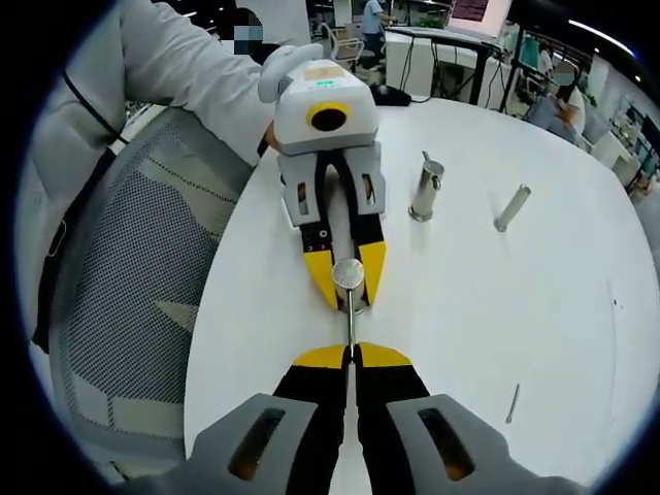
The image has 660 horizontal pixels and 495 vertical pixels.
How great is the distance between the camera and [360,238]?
159 millimetres

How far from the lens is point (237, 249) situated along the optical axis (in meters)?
0.219

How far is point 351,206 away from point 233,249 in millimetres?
140

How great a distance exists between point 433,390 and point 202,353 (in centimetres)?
21.2

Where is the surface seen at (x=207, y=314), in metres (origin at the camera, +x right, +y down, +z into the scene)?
(-0.137, 0.066, 0.183)

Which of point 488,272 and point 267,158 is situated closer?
point 488,272

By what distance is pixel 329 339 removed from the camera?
16.7 centimetres

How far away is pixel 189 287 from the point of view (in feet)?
0.750

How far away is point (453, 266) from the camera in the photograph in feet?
0.616

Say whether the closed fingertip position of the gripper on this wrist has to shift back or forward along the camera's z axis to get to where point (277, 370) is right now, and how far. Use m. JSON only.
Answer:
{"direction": "forward", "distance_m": 0.030}

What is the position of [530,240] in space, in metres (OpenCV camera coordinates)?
(0.226, -0.010, 0.190)

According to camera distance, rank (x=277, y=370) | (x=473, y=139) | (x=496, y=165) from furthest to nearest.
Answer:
1. (x=473, y=139)
2. (x=496, y=165)
3. (x=277, y=370)

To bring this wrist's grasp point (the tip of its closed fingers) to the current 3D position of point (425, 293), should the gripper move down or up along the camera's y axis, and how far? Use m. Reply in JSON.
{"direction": "up", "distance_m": 0.023}

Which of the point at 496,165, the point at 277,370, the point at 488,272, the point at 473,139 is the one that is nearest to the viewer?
the point at 277,370

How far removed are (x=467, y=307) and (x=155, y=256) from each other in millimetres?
338

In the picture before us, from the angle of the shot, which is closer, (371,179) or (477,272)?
(371,179)

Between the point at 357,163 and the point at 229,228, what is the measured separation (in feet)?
0.557

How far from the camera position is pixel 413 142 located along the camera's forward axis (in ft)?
0.935

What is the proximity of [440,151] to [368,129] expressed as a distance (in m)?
0.199

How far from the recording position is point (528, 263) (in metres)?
0.177

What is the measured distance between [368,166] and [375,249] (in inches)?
2.55

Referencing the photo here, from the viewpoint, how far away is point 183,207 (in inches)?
8.84

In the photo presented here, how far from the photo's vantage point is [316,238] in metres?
0.159

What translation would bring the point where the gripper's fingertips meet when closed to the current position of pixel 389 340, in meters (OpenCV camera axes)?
(0.033, 0.012, 0.036)

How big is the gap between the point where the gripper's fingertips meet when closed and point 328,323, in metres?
0.051

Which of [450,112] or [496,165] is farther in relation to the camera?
[450,112]

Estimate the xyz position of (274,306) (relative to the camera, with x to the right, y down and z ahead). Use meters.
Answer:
(-0.061, 0.052, 0.184)
